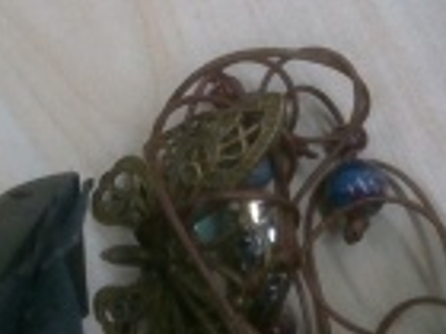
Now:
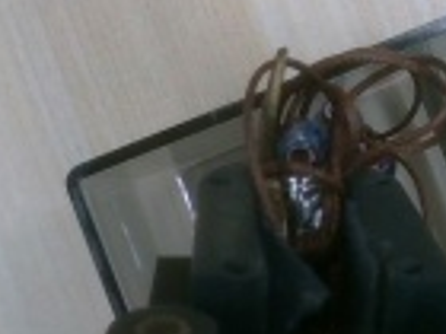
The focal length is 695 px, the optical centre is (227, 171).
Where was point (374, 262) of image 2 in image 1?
on the gripper
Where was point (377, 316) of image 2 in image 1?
on the gripper
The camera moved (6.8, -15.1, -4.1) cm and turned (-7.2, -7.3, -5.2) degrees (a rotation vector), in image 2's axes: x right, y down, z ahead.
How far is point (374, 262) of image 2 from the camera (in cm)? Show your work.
Match in image 1: it moves with the camera, so can't triangulate
Depth ≈ 7.8 cm
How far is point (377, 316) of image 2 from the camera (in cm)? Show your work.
Match in image 1: it moves with the camera, so can't triangulate
Depth ≈ 7.6 cm
